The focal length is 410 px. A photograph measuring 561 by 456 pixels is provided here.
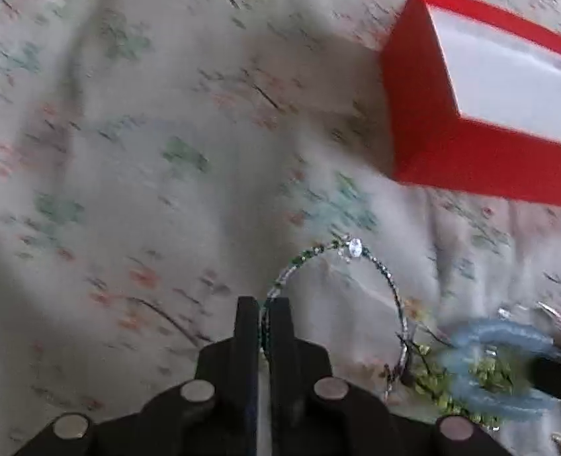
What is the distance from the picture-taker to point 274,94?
7.49 inches

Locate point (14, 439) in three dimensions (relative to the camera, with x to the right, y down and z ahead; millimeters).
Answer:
(-115, 96, 133)

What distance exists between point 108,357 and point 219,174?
0.09 metres

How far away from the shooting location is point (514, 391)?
0.17 m

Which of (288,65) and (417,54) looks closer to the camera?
(417,54)

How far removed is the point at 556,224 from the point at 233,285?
189 millimetres

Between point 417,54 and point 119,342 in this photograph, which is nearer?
point 119,342

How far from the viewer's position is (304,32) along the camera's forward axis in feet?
0.70

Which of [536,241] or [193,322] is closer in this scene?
[193,322]

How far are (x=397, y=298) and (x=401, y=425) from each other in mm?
102

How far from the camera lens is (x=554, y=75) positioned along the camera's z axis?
202mm

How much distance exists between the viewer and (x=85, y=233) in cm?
16.5

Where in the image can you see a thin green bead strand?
[350, 247]

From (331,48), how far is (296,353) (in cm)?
17.7

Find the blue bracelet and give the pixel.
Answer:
(496, 367)

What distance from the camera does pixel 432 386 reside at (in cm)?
16.2

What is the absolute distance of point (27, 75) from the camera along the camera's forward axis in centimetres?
20.0

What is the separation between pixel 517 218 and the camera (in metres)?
0.20

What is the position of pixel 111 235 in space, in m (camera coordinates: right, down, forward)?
(-0.073, 0.004, 0.166)
